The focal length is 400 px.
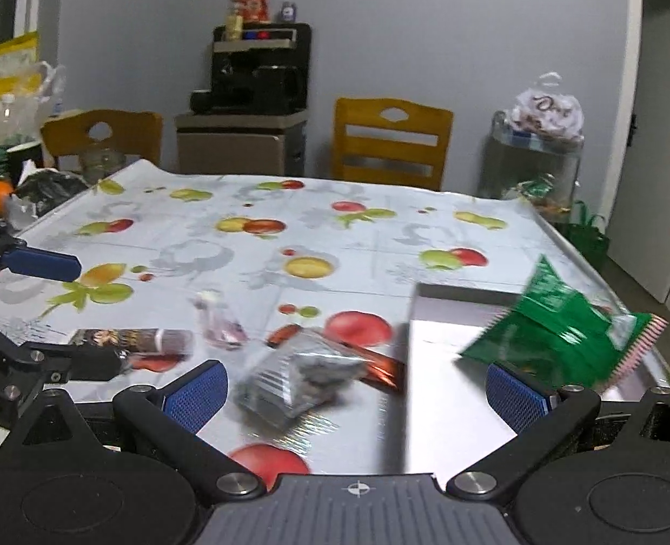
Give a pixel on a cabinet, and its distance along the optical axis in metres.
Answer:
(253, 111), 1.348 metres

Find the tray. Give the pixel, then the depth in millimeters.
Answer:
[435, 345], 327 millimeters

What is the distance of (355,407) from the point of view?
0.270 m

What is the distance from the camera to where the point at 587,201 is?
1.512 meters

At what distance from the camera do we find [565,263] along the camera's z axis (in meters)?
0.475

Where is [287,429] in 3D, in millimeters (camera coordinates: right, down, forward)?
(-32, 103, 248)

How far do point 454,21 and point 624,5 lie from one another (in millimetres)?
802

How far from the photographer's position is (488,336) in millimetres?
280

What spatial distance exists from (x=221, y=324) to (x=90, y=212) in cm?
43.7

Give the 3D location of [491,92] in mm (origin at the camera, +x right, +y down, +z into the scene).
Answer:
(604, -706, 1379)

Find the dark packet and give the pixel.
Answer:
(134, 342)

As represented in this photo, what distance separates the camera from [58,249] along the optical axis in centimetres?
47.3

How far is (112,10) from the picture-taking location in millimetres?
1127

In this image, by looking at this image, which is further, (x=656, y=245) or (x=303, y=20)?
(x=656, y=245)

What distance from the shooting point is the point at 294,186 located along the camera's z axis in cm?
75.5

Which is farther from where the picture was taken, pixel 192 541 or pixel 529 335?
pixel 529 335

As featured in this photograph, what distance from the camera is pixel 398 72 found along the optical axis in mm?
1412

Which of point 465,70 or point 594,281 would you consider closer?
point 594,281

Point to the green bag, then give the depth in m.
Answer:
(559, 328), 0.233 m

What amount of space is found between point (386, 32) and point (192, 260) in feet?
4.343

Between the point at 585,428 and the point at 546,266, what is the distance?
24.7 centimetres

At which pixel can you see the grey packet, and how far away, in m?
(302, 372), 0.246 m
